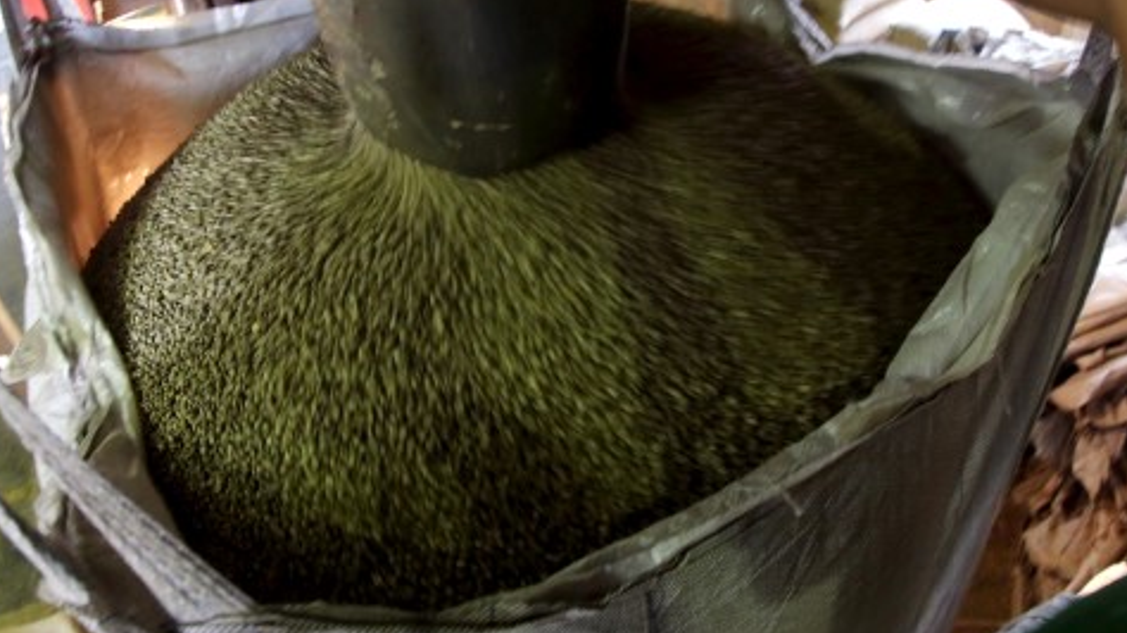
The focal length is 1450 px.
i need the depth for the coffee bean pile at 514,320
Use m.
1.338 m
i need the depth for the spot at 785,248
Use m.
1.444 m
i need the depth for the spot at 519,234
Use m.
1.367 m
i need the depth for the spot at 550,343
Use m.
1.339 m
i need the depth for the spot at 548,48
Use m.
1.337 m
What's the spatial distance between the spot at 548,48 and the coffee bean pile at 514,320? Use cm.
25.2 cm
